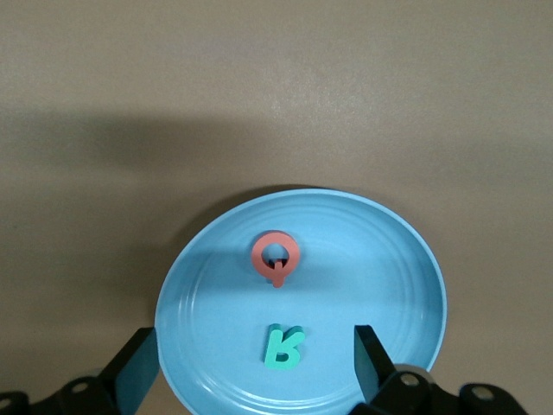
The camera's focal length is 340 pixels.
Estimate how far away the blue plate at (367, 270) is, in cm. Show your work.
True span: about 18.9 cm
Edge pixels: (158, 302), (445, 302)
Apparent span = 445 - 158 = 287 px
Depth = focal length * true span / apparent span = 340 * 18.9 / 287 = 22.4 cm
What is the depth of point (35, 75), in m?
0.193
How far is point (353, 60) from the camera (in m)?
0.208
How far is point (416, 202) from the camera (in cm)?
23.4
